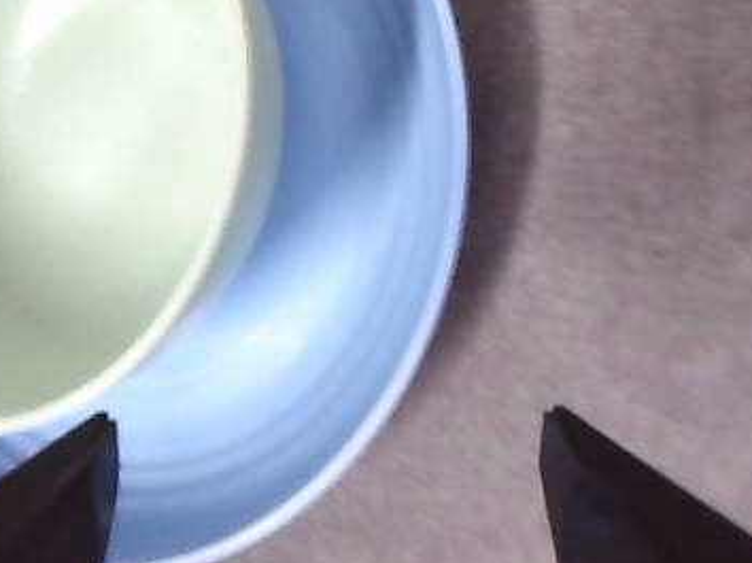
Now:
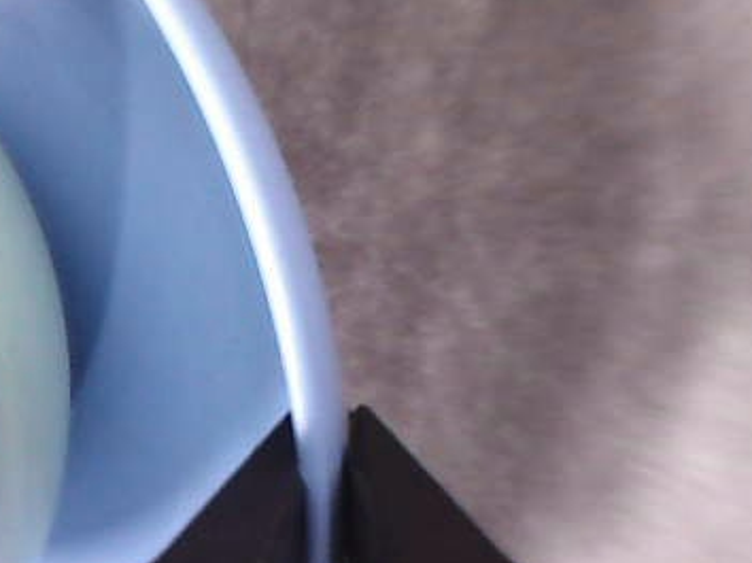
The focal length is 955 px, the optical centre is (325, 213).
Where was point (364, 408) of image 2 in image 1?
on the gripper
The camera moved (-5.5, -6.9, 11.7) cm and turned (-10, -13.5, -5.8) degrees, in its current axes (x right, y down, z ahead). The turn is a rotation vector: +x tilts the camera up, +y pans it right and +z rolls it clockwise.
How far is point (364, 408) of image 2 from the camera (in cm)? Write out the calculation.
Match in image 1: it moves with the camera, so can't triangulate
Depth ≈ 12.3 cm
